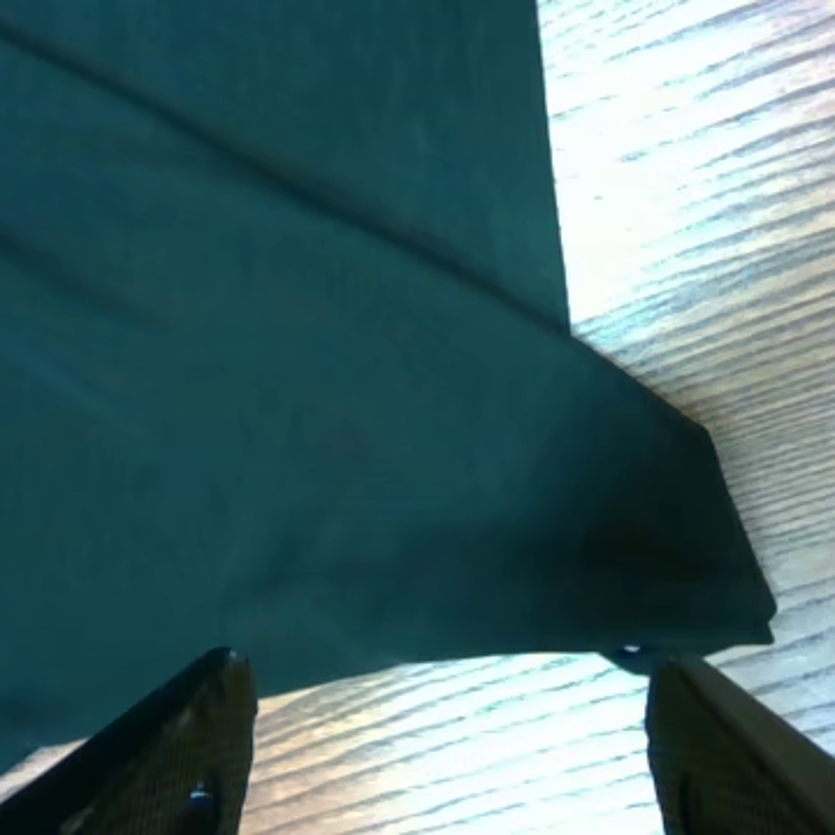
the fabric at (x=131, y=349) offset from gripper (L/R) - Left by 11.4 centimetres
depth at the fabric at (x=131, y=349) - 26.7 centimetres
